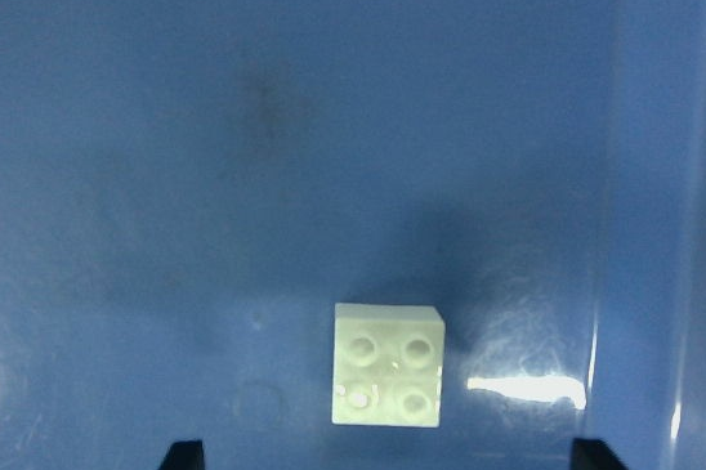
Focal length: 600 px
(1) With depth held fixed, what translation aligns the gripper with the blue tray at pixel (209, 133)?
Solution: 0.06 metres left, 0.09 metres up.
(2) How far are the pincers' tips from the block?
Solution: 0.04 metres.
